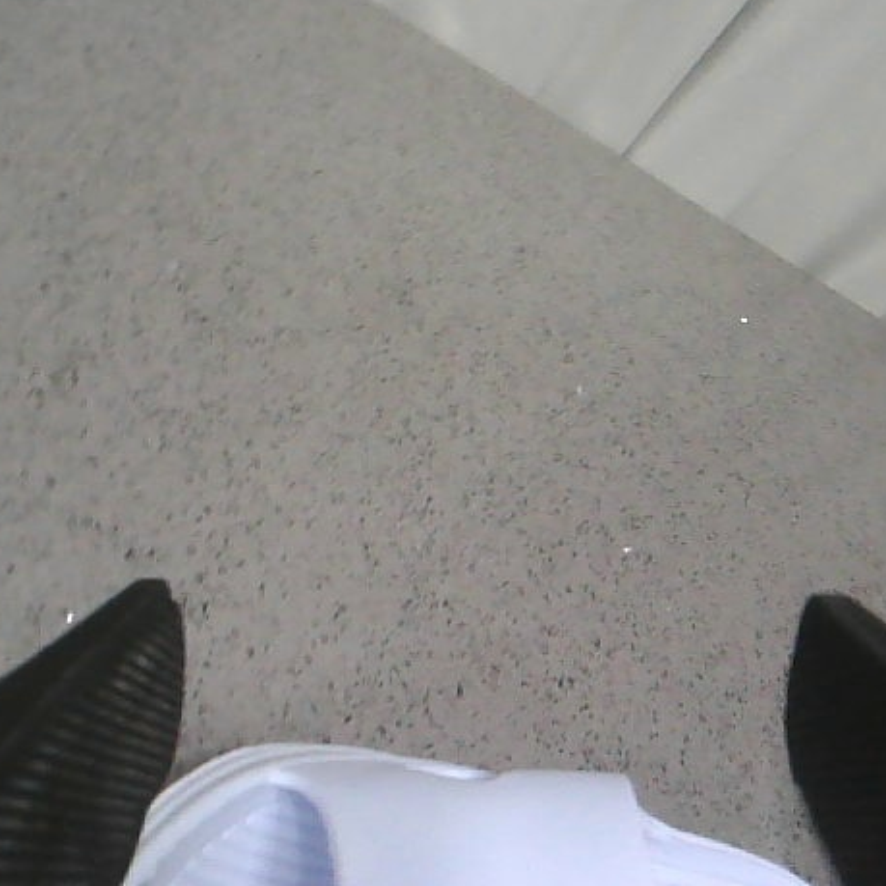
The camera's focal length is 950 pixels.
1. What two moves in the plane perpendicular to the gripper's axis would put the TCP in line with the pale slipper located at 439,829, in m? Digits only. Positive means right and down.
[-0.012, 0.101]
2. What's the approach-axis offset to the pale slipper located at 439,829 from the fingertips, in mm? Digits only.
73
